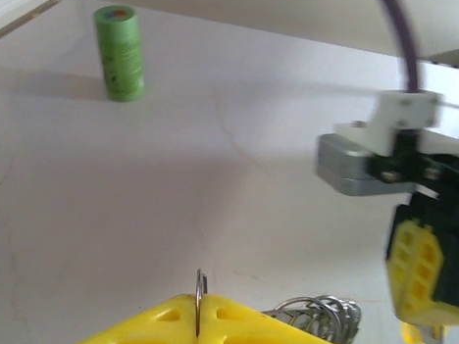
Input: What's the grasp width for the green roll located at (115,21), in metres? Roughly is fine. Tell me briefly.
Output: roughly 0.05 m
Input: From end to end, how long is the green roll located at (115,21), in metres? Roughly is fine. Tell me briefly.
Output: About 0.11 m, I think.
